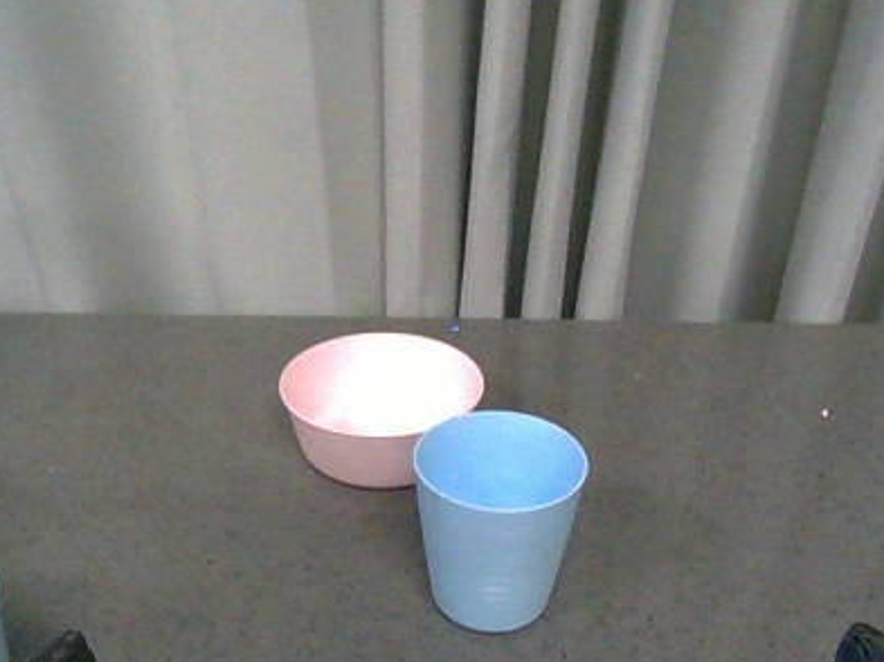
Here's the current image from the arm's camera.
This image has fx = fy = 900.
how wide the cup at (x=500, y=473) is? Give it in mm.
Approximately 66 millimeters.

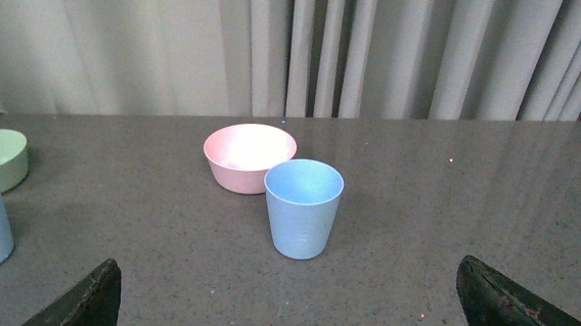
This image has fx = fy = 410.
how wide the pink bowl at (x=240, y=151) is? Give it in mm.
Approximately 107 millimeters.

